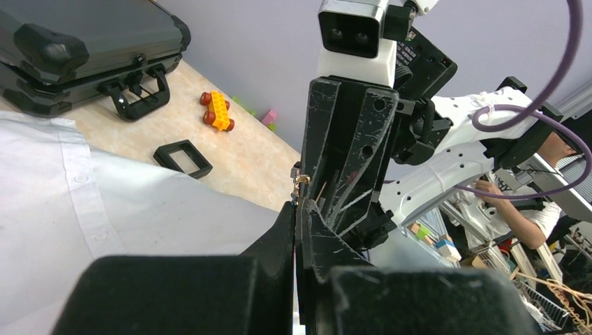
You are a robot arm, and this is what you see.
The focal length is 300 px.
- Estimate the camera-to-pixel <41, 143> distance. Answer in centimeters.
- I'd say 34.2 cm.
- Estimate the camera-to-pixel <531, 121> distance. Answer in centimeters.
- I'd say 41.7 cm.
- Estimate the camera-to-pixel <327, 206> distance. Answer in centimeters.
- I'd say 20.0 cm.
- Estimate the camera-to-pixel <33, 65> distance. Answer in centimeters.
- I'd say 34.6 cm.
